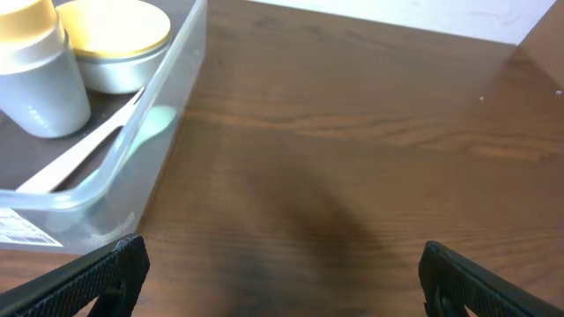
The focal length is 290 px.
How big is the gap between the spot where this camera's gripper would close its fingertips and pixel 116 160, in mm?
130

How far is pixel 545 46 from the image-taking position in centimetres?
55.3

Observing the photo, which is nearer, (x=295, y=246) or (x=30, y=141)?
(x=295, y=246)

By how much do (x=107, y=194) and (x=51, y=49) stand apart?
0.450 feet

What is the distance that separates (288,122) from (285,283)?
0.594ft

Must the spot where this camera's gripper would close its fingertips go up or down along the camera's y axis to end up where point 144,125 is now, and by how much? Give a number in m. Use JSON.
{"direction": "up", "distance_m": 0.057}

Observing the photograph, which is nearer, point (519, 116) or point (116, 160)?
point (116, 160)

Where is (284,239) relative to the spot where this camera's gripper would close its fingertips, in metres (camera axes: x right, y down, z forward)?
(0.004, 0.034, 0.147)

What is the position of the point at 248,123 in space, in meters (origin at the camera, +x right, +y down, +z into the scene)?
(-0.036, -0.038, 0.326)

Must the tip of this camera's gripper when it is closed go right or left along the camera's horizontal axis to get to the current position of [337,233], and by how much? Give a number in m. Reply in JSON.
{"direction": "right", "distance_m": 0.051}

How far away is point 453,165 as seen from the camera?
33.2cm

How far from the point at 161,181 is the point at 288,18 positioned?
0.397 meters

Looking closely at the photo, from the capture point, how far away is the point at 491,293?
0.208 feet

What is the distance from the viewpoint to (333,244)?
24.5 cm

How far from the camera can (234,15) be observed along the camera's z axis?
1.630ft

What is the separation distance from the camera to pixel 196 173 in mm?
271

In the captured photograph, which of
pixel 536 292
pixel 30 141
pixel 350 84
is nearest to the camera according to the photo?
pixel 536 292

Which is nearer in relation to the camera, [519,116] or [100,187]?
[100,187]

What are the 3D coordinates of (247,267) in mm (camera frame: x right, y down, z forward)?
(-25, 86, 222)

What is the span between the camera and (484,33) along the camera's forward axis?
591 millimetres

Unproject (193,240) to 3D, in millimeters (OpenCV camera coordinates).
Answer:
(-69, 67, 229)

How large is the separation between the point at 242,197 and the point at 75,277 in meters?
0.194

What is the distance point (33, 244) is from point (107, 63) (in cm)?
17.3

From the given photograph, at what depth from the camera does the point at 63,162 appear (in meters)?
0.255

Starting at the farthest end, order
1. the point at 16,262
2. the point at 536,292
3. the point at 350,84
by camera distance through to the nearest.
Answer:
the point at 350,84 → the point at 536,292 → the point at 16,262

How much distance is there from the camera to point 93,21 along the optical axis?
0.301 meters

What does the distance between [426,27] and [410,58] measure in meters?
0.153
